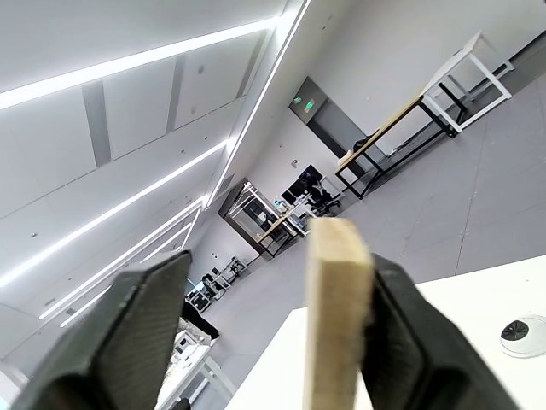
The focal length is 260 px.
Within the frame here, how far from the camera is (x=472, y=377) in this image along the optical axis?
4.7 cm

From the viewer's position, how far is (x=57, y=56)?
159.6 cm

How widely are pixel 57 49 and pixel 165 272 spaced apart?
88.65 inches

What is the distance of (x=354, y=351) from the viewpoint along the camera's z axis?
0.230 ft

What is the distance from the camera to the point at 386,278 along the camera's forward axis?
0.069 m

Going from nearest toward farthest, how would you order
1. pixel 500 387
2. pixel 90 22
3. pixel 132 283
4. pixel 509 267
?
pixel 500 387 < pixel 132 283 < pixel 509 267 < pixel 90 22

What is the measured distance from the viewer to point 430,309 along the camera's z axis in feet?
0.197

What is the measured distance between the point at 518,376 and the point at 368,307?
32.7 centimetres

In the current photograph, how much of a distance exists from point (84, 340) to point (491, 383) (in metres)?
0.080

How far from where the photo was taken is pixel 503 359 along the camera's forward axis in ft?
0.932

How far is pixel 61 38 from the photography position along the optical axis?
1547 mm

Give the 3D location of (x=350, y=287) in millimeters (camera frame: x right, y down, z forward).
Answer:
(21, 16, 66)

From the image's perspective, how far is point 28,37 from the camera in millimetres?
1406

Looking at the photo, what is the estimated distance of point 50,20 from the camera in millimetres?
1435

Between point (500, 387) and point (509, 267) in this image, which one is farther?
point (509, 267)

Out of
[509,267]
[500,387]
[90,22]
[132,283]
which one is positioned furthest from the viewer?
[90,22]

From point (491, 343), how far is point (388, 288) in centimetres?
36.0

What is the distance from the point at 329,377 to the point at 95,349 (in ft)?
0.193

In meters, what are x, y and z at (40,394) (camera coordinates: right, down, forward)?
(-0.042, 0.031, 0.046)

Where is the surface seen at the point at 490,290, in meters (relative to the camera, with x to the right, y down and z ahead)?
(0.312, 0.090, 0.364)

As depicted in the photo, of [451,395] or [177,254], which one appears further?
[177,254]

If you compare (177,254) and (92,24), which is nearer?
(177,254)
